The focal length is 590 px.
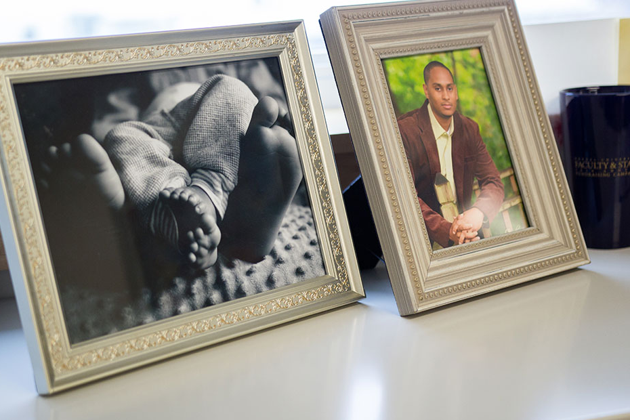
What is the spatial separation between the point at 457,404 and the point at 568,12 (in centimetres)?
90

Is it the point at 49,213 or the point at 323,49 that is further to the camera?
the point at 323,49

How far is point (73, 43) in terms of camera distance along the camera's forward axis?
57 cm

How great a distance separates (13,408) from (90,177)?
0.21m

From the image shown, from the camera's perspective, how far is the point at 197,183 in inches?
23.9

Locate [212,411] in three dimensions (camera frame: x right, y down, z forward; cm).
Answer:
(-8, 16, 48)

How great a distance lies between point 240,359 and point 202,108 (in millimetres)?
260

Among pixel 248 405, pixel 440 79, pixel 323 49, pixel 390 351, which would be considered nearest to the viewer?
pixel 248 405

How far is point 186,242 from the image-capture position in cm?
59

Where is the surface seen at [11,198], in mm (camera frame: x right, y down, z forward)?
(-266, -10, 515)

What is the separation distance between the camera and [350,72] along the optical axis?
66 cm

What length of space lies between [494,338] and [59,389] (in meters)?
0.41

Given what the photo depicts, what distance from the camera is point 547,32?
3.42ft

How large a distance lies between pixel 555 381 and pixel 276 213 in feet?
1.04

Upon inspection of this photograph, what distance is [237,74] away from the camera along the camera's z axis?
0.65 meters

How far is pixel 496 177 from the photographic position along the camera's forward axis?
75 cm

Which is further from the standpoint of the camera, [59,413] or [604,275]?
[604,275]

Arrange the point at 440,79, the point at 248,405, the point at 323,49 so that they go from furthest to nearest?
the point at 323,49 > the point at 440,79 > the point at 248,405

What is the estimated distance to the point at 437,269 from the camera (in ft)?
2.18

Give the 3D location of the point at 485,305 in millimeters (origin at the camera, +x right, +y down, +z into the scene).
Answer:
(193, 108, 675)

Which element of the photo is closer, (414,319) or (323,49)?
(414,319)

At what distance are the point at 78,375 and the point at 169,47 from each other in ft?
1.10

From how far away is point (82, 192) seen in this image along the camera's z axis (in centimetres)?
55
